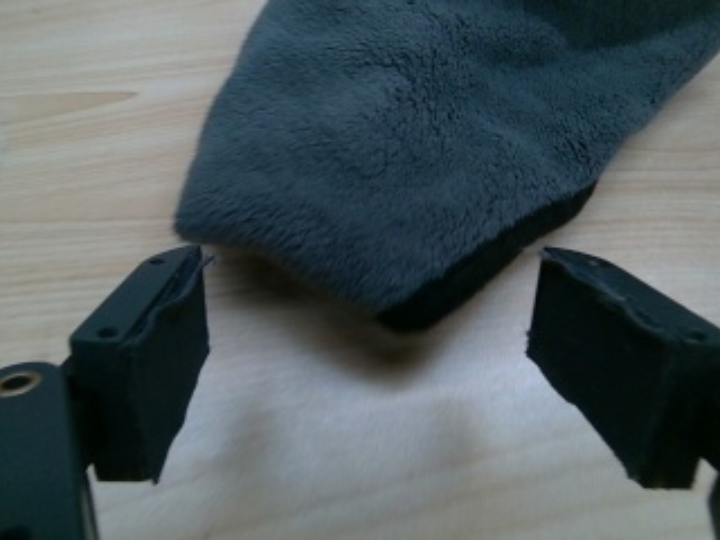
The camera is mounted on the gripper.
Which is nearest the camera out of the point at [73, 122] and the point at [433, 239]?
(1) the point at [433, 239]
(2) the point at [73, 122]
1
What's the distance to the point at [487, 226] from the camera position?
(1) 13 cm
(2) 9 cm
(3) 20 cm
1
Please estimate how far the point at [433, 239] lies from the point at [635, 50].
(1) 23 cm
(2) 11 cm
2
Given the point at [493, 426] and the point at [523, 93], return the one closer to the camera.
(1) the point at [493, 426]
(2) the point at [523, 93]
1
The point at [635, 50] nearer to the lens than the point at [471, 275]?
(1) No
(2) Yes
1
